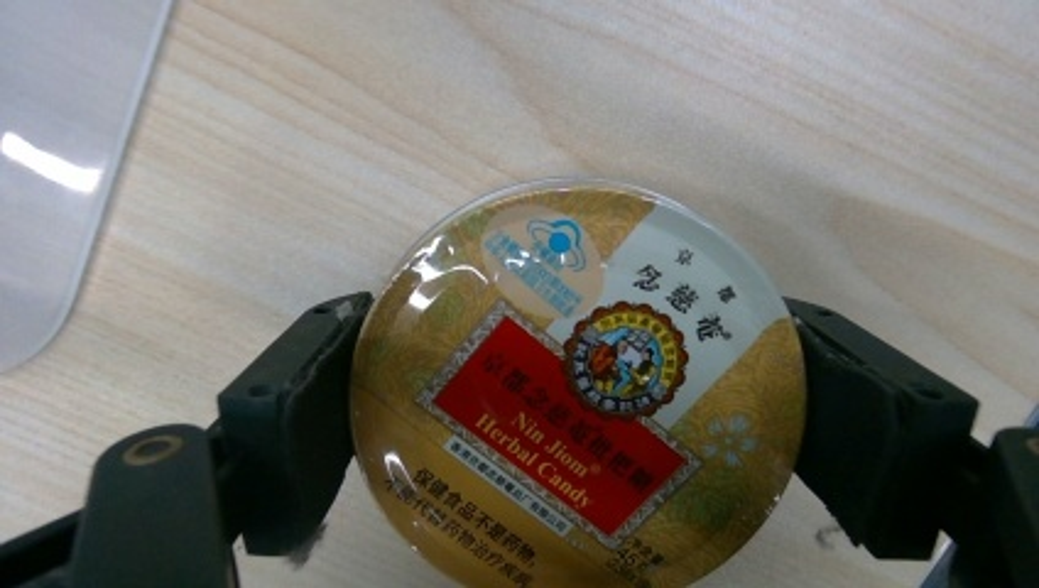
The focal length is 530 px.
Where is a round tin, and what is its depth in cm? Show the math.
Position in the image: (579, 383)
Edges: (354, 380), (804, 387)
Size in pixels = sqrt((804 - 354)**2 + (387 - 380)**2) = 450 px
Physical size ~ 6.0 cm
Distance from the camera = focal length * physical size / size in pixels = 530 * 6.0 / 450 = 7.1 cm
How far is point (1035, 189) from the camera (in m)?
0.104
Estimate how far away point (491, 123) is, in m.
0.103
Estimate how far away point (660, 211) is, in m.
0.066
